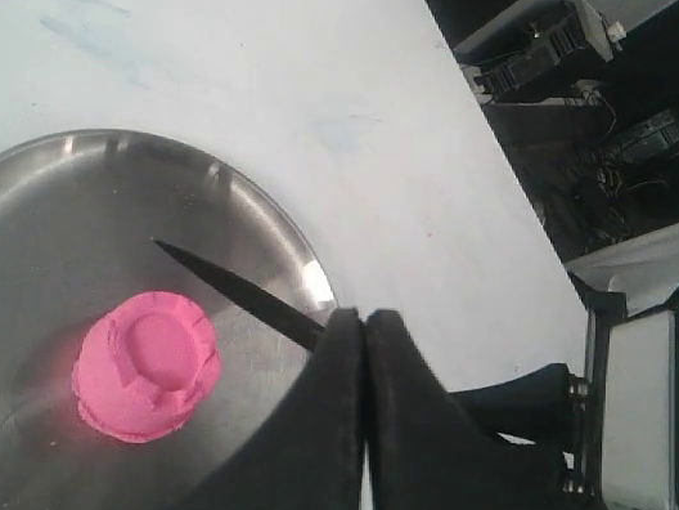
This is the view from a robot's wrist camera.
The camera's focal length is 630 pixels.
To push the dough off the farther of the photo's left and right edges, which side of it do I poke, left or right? left
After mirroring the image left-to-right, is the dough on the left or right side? right
